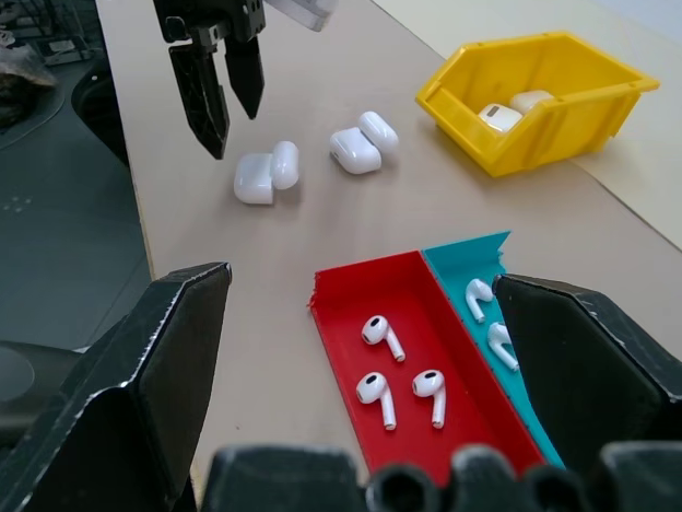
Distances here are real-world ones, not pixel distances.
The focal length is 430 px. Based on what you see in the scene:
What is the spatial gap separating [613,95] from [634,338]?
393 mm

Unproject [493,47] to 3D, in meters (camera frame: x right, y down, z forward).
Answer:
(0.148, -0.202, 0.419)

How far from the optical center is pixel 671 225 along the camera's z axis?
361mm

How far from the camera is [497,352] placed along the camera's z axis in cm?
26.6

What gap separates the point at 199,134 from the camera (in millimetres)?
284

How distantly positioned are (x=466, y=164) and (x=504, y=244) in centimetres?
9.9

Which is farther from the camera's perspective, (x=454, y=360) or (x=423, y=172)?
(x=423, y=172)

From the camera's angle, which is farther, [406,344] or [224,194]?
[224,194]

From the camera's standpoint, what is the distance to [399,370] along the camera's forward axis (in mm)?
257

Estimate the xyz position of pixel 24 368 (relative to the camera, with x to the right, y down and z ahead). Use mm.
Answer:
(-283, 100, 377)

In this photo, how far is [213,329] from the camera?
3.45 inches

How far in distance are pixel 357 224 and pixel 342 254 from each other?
3.4cm

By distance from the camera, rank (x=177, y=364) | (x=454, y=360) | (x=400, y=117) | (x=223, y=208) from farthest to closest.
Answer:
(x=400, y=117), (x=223, y=208), (x=454, y=360), (x=177, y=364)

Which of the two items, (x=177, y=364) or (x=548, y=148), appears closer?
(x=177, y=364)

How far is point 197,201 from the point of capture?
0.337m

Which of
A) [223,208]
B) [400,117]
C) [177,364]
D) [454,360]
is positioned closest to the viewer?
[177,364]

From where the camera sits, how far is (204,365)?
3.16 inches

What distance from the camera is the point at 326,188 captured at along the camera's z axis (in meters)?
0.362

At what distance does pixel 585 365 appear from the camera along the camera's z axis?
0.231 ft

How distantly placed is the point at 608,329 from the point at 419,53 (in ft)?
1.799

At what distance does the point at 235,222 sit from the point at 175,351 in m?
0.269

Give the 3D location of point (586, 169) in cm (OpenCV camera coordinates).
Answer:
(23.1, -8.2, 40.8)

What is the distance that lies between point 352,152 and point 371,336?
0.174 m
